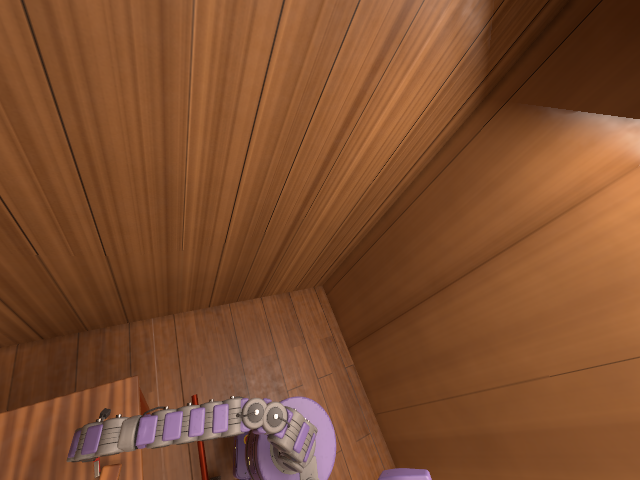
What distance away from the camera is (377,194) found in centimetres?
172.9

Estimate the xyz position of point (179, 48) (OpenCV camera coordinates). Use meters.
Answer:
(-0.384, -0.523, 0.742)

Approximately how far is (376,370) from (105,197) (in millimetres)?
2104

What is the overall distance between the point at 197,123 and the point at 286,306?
1.881 metres

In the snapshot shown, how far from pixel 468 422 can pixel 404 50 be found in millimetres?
1897

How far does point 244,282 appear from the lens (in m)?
2.086

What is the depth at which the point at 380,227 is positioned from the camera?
6.662 feet

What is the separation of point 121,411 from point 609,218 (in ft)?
6.684

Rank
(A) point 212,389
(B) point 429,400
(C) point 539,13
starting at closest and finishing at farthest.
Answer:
(C) point 539,13 → (B) point 429,400 → (A) point 212,389

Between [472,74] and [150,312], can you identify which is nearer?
[472,74]

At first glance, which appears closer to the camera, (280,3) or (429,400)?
(280,3)

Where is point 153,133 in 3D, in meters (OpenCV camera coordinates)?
(-0.555, -0.355, 0.906)

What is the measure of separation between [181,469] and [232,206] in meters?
1.611

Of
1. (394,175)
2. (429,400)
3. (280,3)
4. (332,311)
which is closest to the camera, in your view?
(280,3)

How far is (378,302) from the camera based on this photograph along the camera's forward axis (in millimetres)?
2110

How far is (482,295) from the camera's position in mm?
1430

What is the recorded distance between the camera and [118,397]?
112.0 centimetres

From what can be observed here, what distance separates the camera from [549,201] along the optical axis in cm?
116.0

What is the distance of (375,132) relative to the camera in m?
1.271

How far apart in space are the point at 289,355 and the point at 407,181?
1.650 m

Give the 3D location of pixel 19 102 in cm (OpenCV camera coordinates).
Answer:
(-79.0, -36.1, 71.4)

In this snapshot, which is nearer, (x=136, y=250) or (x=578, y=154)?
(x=578, y=154)

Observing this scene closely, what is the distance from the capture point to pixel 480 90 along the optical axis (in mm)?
1292
